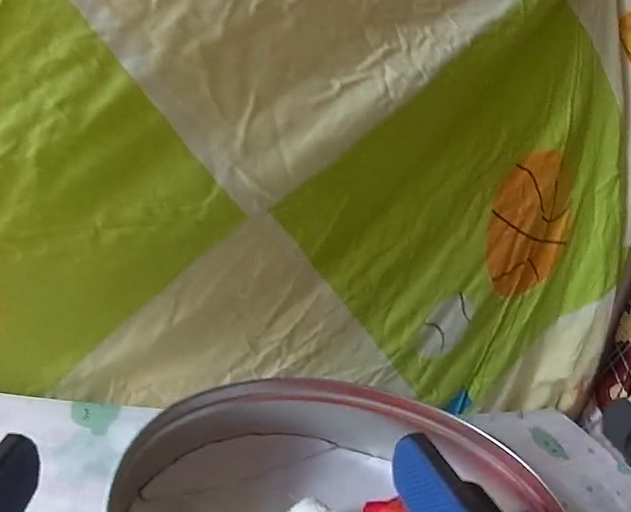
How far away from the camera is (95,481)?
0.219 metres

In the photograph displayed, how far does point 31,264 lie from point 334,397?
0.239 metres

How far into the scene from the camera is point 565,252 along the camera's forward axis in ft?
1.454

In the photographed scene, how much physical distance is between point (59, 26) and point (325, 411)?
1.073ft

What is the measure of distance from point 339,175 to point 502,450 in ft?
0.765

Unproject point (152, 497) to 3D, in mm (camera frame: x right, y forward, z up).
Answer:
(-92, 209, -143)

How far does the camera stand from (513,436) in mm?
422

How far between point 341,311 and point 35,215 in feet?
0.830

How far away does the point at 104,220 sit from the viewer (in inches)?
9.79

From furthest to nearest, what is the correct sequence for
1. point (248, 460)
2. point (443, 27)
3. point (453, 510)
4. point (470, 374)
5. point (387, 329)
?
point (470, 374) > point (387, 329) > point (443, 27) > point (248, 460) > point (453, 510)

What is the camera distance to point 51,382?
28.5cm

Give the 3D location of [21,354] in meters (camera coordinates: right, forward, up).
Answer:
(-0.222, 0.262, -0.072)

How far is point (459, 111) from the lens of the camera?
1.139 feet

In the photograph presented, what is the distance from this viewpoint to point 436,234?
14.93 inches

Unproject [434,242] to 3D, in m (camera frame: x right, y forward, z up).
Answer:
(0.109, 0.380, 0.014)

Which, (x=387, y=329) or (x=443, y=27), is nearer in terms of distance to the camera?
(x=443, y=27)

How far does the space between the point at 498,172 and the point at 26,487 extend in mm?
425

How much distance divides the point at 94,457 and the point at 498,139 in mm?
439

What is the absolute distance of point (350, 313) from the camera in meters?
0.370

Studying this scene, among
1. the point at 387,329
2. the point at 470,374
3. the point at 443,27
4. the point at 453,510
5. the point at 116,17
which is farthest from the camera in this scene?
the point at 470,374

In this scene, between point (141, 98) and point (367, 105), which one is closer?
point (141, 98)

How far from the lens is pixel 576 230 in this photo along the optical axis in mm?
441

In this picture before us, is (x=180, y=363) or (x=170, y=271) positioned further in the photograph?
(x=180, y=363)
